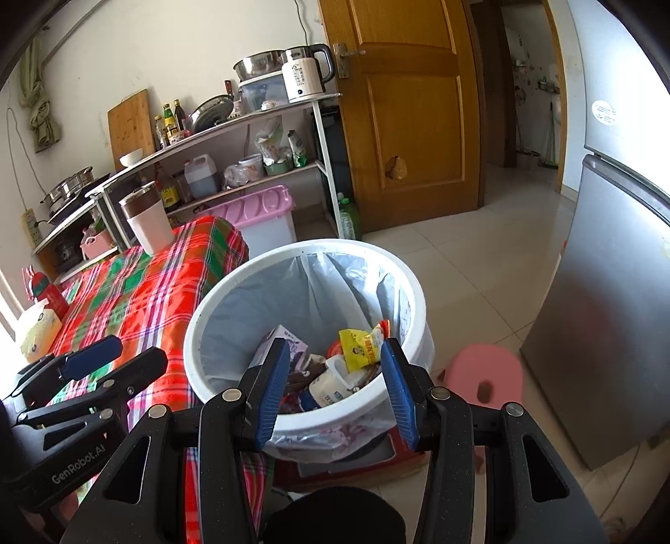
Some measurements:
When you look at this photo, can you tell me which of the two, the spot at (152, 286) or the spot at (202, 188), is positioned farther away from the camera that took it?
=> The spot at (202, 188)
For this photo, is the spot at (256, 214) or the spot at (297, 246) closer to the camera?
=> The spot at (297, 246)
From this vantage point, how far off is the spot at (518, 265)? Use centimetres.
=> Roughly 94.9 cm
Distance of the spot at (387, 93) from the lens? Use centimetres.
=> Roughly 90.7 cm
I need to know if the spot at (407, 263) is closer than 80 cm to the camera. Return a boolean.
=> False
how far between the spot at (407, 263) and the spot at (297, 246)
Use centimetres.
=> Roughly 84.5 cm
